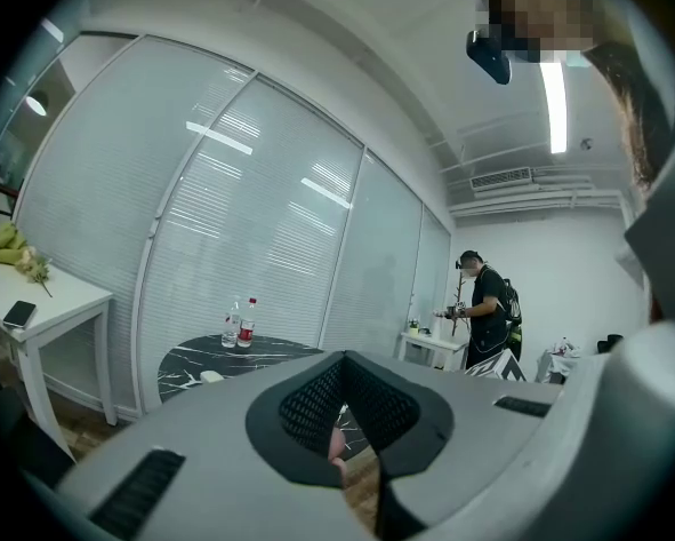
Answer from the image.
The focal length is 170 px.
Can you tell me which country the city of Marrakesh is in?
Morocco

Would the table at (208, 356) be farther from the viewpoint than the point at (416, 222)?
nope

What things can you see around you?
I can see glass partitions with blinds, a dark marbled table with two bottles, white tables, a phone, flowers, a person wearing a backpack and ceiling lights.

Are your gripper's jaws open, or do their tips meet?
Closed, with the tips meeting

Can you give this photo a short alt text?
A wide-angle view past a grey gripper into a white room with glass partitions, where a person in black stands at a table.

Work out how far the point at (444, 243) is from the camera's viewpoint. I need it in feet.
7.7

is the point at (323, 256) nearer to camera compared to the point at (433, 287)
yep

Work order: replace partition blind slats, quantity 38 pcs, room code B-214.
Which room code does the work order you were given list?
The work order lists room code B-214.

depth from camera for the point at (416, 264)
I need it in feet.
6.0

